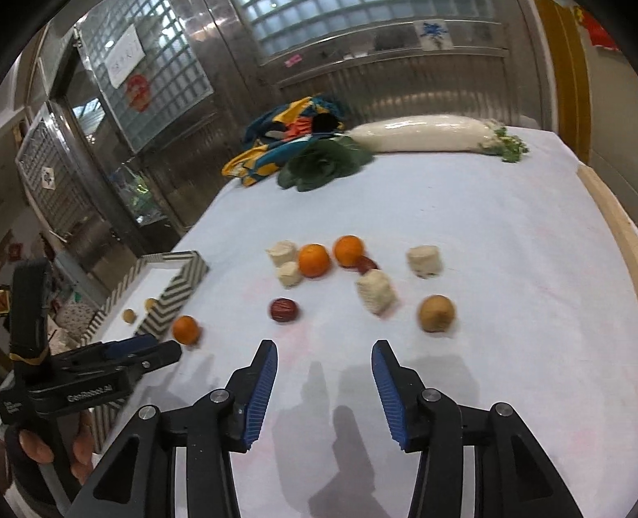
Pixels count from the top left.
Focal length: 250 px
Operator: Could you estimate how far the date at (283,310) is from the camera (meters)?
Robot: about 0.220 m
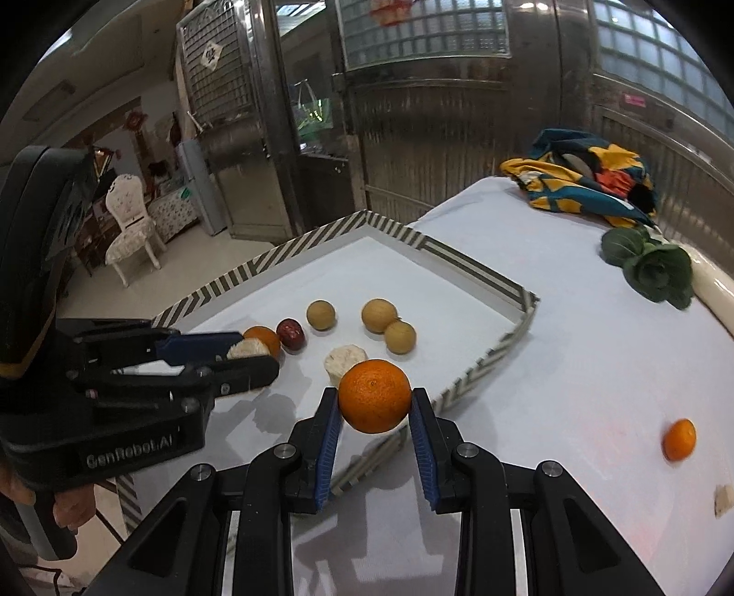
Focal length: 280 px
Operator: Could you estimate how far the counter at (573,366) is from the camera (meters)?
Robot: about 0.181 m
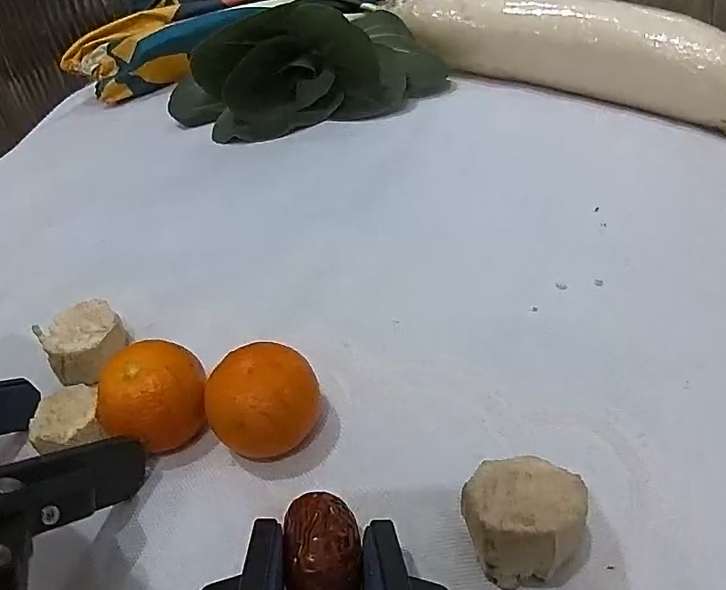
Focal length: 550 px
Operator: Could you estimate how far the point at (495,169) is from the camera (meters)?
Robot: about 0.255 m
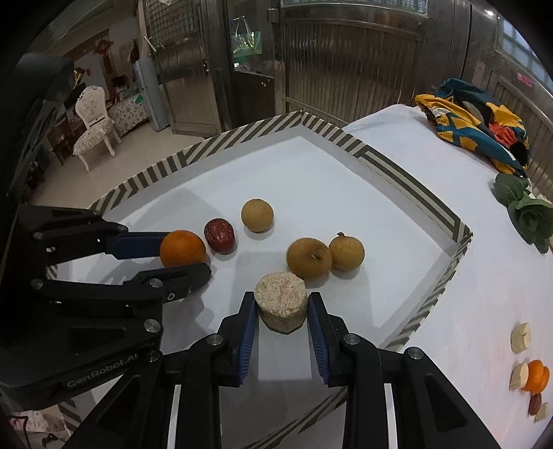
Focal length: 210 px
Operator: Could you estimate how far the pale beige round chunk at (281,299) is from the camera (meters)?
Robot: about 0.111 m
